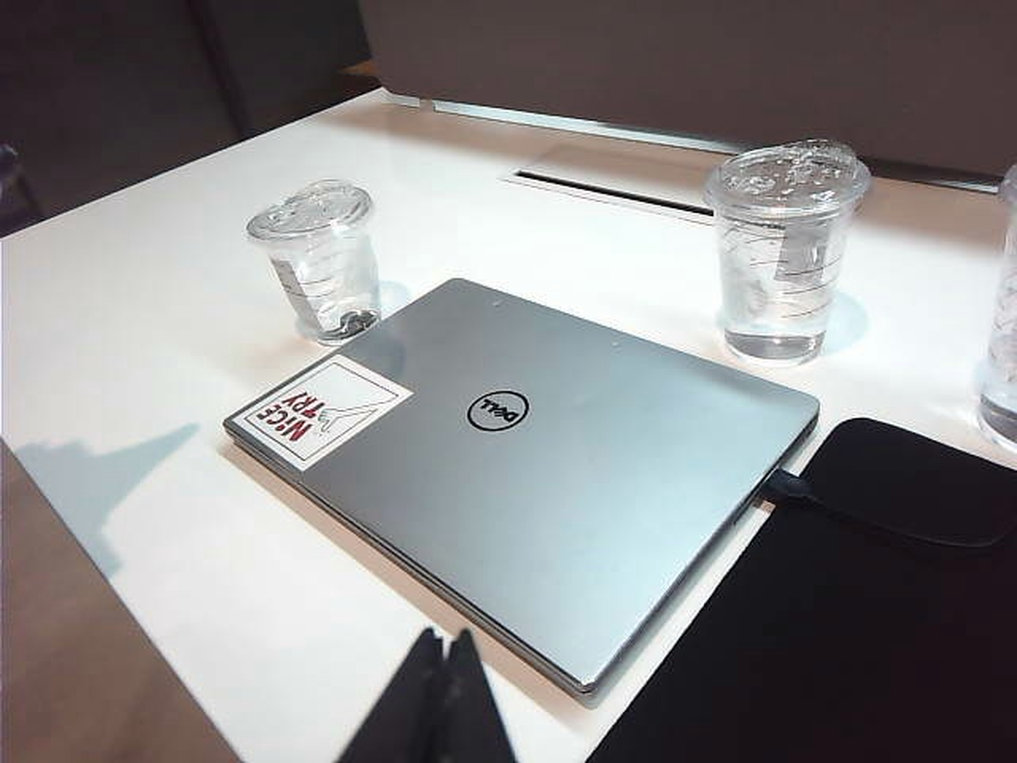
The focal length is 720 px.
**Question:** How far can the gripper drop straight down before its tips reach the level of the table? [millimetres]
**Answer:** 222 mm

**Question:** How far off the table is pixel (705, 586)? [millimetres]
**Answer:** 0 mm

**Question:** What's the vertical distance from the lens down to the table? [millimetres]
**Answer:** 307 mm

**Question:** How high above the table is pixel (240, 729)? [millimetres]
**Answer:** 0 mm

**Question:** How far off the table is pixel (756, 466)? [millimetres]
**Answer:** 18 mm

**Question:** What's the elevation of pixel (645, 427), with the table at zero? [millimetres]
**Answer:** 19 mm

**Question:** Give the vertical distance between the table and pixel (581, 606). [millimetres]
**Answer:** 17 mm

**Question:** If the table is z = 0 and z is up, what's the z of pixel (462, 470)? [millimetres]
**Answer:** 18 mm

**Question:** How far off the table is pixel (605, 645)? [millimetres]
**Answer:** 16 mm

